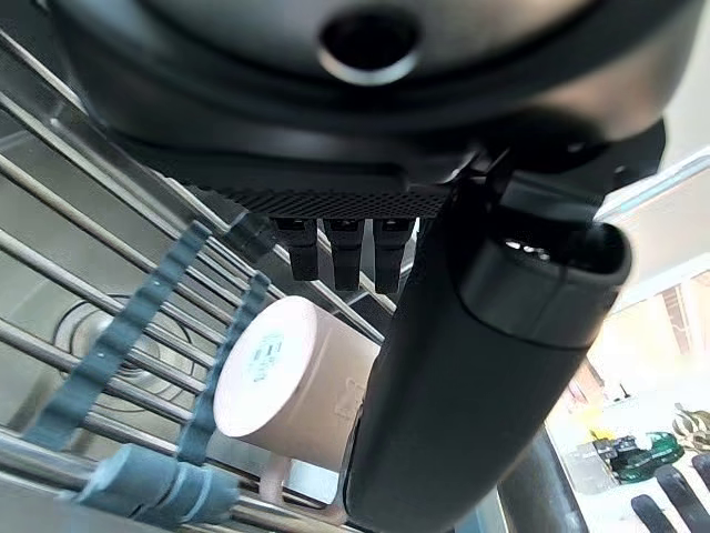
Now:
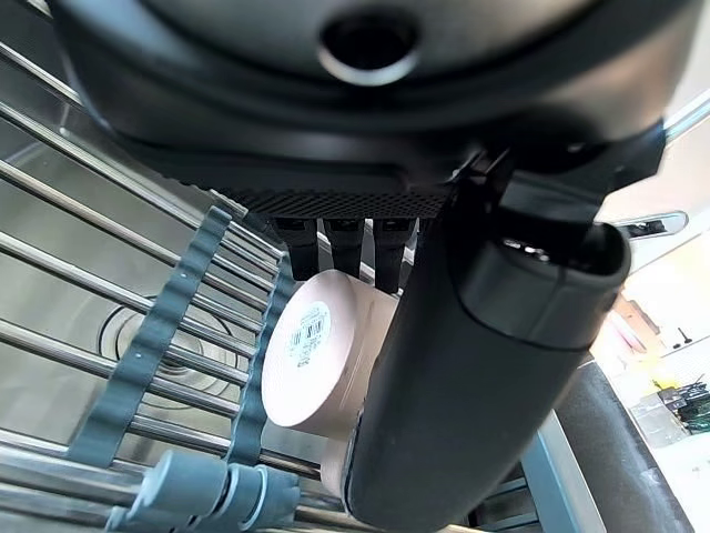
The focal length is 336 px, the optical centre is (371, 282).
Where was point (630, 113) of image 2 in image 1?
on the gripper
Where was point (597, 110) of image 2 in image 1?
on the gripper
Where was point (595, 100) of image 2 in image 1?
on the gripper
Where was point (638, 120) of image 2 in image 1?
on the gripper
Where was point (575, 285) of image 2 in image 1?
on the gripper
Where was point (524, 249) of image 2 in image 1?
on the gripper
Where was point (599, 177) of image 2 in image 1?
on the gripper
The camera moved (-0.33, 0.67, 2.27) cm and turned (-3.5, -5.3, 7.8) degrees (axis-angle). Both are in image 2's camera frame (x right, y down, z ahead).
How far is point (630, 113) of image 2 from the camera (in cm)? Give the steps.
In image 1: it moves with the camera, so can't triangulate
Estimated depth ~ 4.7 cm
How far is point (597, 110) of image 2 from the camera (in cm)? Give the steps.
In image 1: it moves with the camera, so can't triangulate
Estimated depth ~ 4.6 cm
